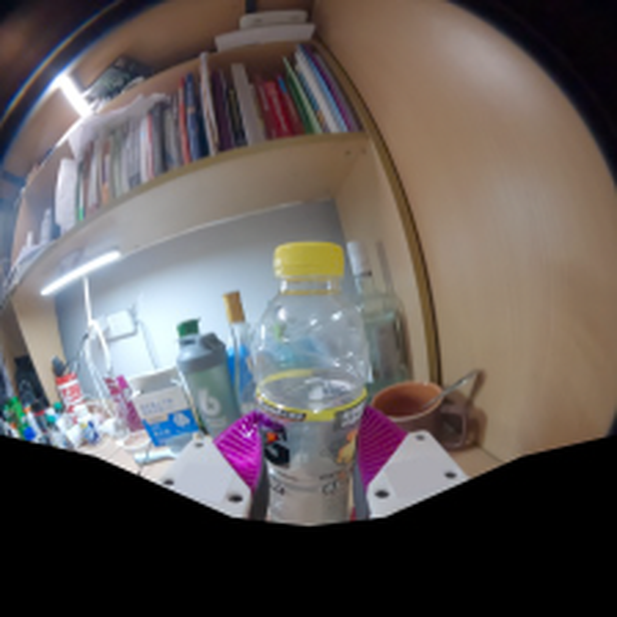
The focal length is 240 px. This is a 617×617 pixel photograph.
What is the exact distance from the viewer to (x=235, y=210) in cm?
48.5

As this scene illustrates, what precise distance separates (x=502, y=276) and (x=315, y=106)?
39.2 cm

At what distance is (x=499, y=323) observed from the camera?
0.195 m

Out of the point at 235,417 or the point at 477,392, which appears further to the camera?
the point at 235,417

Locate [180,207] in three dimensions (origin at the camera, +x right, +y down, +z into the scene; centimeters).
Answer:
(-23.9, -18.3, 37.0)

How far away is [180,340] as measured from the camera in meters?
0.381

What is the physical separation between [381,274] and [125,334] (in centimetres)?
75.8

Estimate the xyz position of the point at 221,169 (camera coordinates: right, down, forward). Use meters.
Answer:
(-0.131, -0.204, 0.297)

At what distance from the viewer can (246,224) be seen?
2.141ft

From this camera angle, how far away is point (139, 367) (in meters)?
0.615

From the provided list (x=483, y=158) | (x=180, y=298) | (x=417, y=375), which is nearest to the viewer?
(x=483, y=158)

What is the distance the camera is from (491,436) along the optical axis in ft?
0.673

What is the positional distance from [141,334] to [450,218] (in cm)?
81.2

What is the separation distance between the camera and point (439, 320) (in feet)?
1.021

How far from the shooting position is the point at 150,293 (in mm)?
617

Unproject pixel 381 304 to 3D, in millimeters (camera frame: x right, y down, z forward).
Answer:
(116, -4, 378)

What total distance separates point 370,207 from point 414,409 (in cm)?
34.2

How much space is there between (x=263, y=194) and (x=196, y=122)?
8.13 inches

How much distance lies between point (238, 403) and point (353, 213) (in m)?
0.433

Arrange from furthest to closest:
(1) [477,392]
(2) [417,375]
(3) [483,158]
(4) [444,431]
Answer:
(2) [417,375] → (4) [444,431] → (1) [477,392] → (3) [483,158]

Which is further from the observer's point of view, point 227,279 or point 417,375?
point 227,279

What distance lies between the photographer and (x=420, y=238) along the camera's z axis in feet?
1.014

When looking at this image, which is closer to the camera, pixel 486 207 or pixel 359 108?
pixel 486 207
